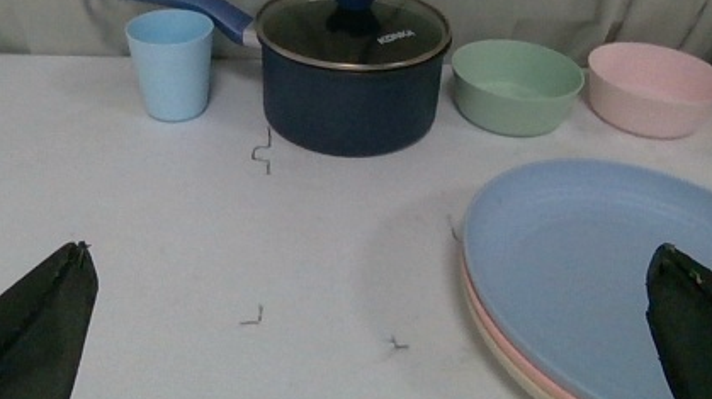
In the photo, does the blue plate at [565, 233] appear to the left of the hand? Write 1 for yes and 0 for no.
0
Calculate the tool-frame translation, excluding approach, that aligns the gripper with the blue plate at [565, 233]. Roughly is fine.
right: 18 cm, then down: 24 cm
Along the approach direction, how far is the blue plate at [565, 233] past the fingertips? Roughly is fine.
29 cm
